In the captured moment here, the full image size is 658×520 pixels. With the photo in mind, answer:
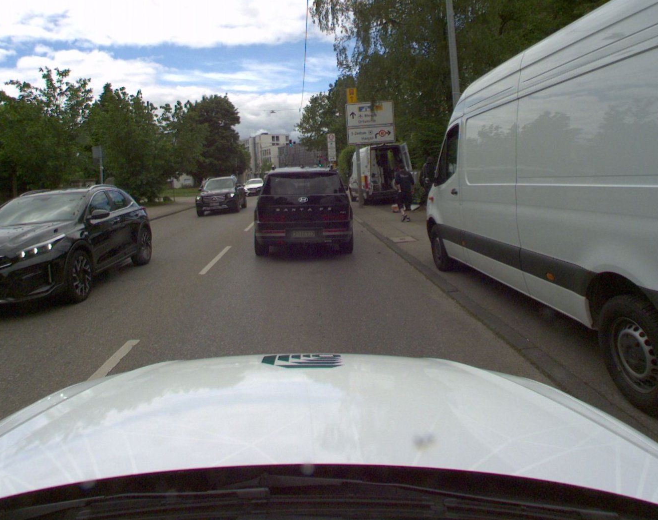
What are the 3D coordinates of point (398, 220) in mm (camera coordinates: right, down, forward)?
(1995, -1181, 14376)

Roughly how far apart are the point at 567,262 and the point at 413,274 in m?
3.61

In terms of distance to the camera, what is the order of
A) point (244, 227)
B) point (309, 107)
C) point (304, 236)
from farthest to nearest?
point (309, 107) → point (244, 227) → point (304, 236)

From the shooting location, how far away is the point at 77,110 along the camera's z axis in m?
19.6

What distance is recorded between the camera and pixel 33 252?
583cm

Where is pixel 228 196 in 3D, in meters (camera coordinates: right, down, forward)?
(-4.46, -2.75, 20.85)

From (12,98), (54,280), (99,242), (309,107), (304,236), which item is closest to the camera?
(54,280)

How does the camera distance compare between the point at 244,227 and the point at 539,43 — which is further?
the point at 244,227

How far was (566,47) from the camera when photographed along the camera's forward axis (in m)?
3.55

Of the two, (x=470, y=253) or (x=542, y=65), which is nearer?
(x=542, y=65)

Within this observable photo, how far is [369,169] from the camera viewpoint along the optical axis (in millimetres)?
19711

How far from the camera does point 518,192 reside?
14.5ft

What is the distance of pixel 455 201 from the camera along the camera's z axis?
6.28 meters

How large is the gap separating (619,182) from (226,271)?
589cm

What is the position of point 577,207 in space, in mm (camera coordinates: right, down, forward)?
(1744, -386, 3553)

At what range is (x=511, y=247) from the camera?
187 inches

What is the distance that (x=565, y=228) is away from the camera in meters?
3.72

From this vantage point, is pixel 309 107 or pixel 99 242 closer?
pixel 99 242

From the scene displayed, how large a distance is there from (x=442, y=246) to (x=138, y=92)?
2619cm

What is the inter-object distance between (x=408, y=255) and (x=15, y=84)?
55.0 feet

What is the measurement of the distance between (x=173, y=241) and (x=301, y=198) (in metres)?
4.78

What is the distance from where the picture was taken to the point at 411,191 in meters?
14.3

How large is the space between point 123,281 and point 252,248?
344 centimetres
